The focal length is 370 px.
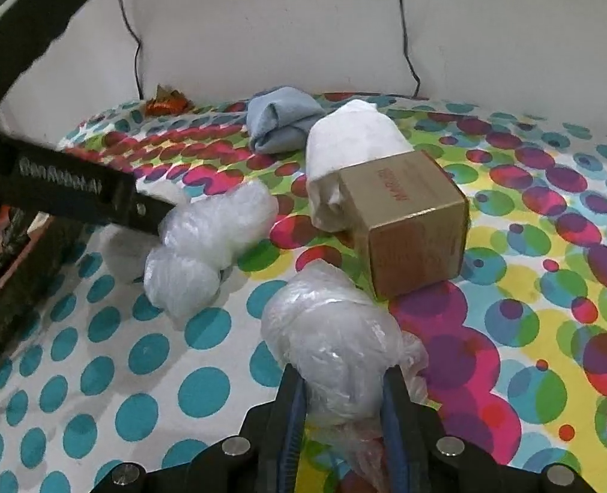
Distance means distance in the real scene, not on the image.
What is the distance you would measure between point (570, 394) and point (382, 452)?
2.98 inches

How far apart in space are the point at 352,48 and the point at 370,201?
9.33 inches

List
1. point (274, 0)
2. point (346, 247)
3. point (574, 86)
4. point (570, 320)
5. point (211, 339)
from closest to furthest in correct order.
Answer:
point (570, 320)
point (211, 339)
point (346, 247)
point (574, 86)
point (274, 0)

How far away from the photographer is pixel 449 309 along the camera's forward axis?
0.483 feet

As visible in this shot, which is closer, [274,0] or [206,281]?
[206,281]

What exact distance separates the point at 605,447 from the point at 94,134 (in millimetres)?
552

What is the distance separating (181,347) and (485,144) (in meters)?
0.235

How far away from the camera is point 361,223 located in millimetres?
138

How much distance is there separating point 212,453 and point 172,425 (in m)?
0.079

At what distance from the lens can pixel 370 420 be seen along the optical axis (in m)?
0.104

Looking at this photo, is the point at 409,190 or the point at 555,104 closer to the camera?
the point at 409,190

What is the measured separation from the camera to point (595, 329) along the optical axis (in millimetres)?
119

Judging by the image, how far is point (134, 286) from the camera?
0.677 ft

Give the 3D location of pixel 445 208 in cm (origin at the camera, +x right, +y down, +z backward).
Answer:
(5.3, -1.5, -13.1)

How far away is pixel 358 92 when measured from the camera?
33.7 cm

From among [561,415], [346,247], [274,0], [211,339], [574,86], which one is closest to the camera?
[561,415]

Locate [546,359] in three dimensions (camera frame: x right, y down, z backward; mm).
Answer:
(95, 43, -117)

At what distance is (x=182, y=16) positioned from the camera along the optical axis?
0.355m

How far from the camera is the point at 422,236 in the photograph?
0.137 meters

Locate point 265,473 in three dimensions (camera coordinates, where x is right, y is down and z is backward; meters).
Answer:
(-0.009, 0.047, -0.066)

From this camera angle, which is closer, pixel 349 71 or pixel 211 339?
pixel 211 339

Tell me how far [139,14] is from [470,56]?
1.286 ft

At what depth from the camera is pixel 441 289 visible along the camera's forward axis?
156mm
